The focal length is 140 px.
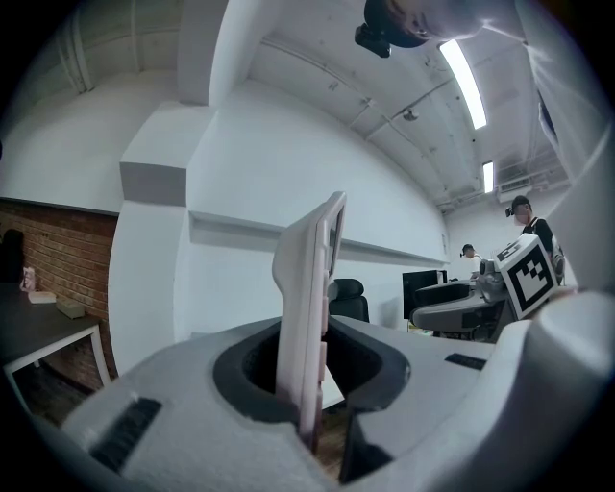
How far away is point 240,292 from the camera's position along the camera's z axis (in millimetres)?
850

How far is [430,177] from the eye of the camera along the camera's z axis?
2459 mm

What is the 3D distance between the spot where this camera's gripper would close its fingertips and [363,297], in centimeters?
134.5

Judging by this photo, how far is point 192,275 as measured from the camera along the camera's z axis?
726mm

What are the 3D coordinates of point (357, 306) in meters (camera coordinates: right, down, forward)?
(0.430, 0.540, 1.162)

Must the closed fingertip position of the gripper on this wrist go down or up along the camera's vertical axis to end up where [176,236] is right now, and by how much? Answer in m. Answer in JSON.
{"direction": "up", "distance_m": 0.087}

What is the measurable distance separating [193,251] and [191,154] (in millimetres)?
551

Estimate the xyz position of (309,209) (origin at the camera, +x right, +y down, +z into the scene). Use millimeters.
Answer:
(13, -254, 1042)

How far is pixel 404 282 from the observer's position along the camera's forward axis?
1291 mm

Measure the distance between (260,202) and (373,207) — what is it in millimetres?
1192

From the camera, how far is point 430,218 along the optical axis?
2669mm

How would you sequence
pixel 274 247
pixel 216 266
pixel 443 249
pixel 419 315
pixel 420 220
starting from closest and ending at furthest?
pixel 419 315 < pixel 216 266 < pixel 274 247 < pixel 420 220 < pixel 443 249

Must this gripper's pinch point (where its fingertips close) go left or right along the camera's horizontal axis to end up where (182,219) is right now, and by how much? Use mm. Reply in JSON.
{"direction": "left", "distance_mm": 653}

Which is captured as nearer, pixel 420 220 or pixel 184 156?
pixel 184 156

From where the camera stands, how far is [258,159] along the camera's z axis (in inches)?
36.04

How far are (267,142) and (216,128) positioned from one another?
15.48 inches

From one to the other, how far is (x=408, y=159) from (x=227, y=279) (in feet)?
10.589

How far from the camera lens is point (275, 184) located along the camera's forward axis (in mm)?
941

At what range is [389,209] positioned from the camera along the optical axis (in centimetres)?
167.7

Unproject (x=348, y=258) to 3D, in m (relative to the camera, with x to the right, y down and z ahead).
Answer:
(0.385, 0.147, 1.358)

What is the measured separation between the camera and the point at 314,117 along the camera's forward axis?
1.366 meters

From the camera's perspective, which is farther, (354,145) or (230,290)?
(354,145)

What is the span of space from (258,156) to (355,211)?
3.068ft

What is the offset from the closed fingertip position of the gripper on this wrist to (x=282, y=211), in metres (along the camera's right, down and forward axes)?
(-0.172, -0.262, 0.818)

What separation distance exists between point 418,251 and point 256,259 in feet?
7.490

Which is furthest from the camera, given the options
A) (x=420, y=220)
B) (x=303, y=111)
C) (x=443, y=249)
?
(x=443, y=249)

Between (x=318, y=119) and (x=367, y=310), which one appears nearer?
(x=367, y=310)
